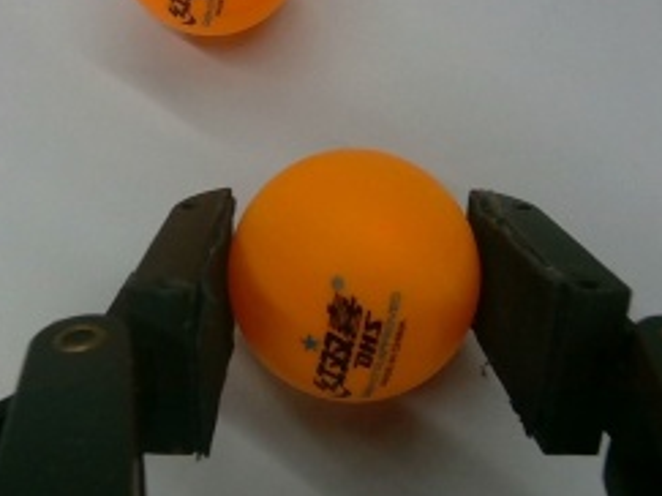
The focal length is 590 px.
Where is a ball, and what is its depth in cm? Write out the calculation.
Pixel: (352, 276)
Edge pixels: (354, 151), (354, 401)
Apparent size = 401 − 151 = 250 px
Physical size ≈ 3.2 cm
Distance from the camera = focal length × physical size / apparent size = 590 × 3.2 / 250 = 7.6 cm
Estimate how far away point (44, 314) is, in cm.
11.5
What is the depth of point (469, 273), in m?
0.077
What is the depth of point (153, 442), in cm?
7.1
